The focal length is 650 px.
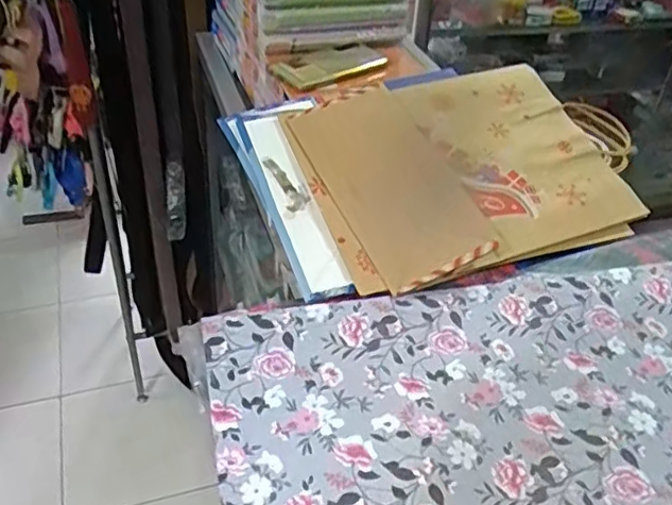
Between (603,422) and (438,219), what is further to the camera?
(438,219)

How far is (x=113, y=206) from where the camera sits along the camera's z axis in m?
2.041

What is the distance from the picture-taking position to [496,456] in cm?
48.9

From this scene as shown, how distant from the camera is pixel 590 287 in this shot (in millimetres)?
635

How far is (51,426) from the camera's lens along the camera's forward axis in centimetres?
171.9

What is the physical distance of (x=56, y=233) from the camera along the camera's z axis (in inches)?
95.34

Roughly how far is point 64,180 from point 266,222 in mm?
1612

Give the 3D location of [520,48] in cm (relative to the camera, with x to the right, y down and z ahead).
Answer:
(60.5, -66.8, 214.7)

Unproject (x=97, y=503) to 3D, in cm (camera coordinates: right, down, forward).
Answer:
(-57.0, 59.7, 155.3)

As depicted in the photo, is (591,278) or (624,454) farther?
(591,278)

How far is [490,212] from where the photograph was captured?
2.190 ft

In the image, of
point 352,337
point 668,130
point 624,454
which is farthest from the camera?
point 668,130

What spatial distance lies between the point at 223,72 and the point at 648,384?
0.872m

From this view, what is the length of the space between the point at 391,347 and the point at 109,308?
63.98 inches

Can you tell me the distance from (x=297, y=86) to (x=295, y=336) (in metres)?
0.353

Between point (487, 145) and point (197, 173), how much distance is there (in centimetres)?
80.4

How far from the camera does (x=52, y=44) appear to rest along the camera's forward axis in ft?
5.749

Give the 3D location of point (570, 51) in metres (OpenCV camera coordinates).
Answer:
(0.756, -0.647, 2.112)

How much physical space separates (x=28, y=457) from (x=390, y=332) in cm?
142.6

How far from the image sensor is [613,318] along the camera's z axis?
0.610 m

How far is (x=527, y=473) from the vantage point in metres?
0.480

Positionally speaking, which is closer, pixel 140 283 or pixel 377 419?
pixel 377 419

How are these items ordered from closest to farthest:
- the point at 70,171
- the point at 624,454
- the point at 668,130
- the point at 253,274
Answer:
the point at 624,454 → the point at 253,274 → the point at 70,171 → the point at 668,130
